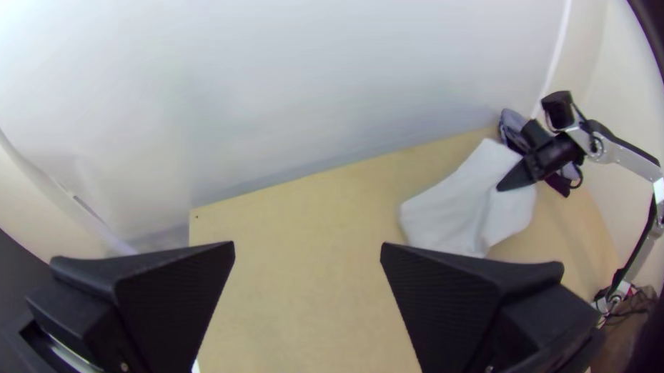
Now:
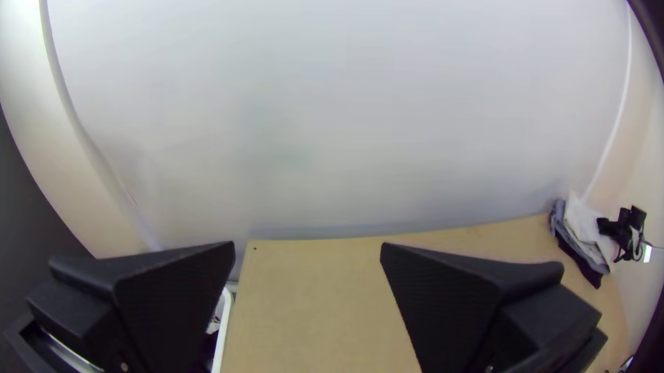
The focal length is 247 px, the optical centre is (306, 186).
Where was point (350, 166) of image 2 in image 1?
[266, 109]
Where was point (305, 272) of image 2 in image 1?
[247, 226]
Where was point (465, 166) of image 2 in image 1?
[391, 87]
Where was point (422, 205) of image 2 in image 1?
[354, 134]
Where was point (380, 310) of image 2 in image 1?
[327, 248]
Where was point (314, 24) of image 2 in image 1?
out of view
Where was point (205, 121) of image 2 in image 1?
[118, 105]
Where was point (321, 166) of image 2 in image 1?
[237, 117]
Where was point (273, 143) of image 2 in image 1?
[184, 107]
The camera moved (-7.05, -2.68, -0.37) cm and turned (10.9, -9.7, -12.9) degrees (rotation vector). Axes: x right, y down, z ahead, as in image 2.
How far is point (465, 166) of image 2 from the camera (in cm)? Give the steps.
Same point in image 1: (391, 87)
Lens distortion: too large to triangulate
Depth by eye ≈ 54.5 cm
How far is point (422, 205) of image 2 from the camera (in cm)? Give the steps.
Same point in image 1: (354, 134)
Lens distortion: too large to triangulate
Depth by eye ≈ 63.2 cm
